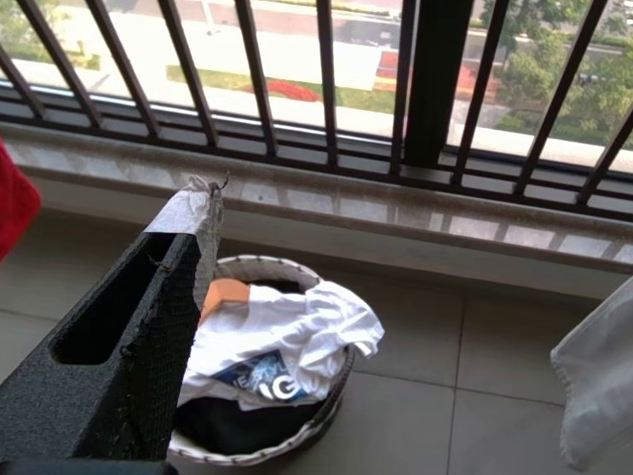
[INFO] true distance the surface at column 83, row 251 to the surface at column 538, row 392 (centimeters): 99
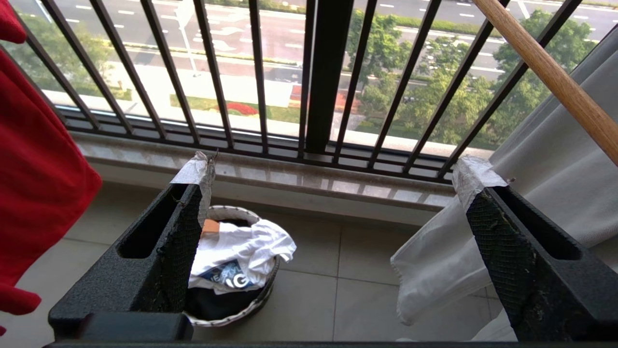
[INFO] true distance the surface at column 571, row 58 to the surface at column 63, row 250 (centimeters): 156
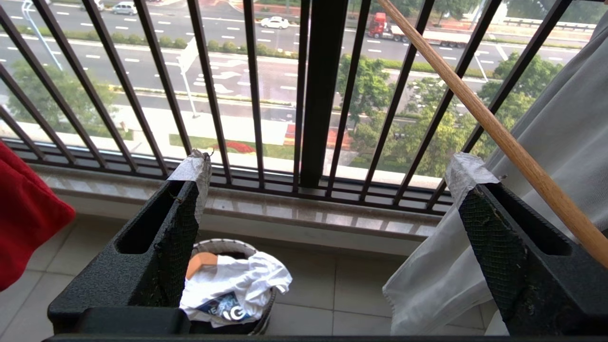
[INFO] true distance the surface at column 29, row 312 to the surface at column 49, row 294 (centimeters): 7
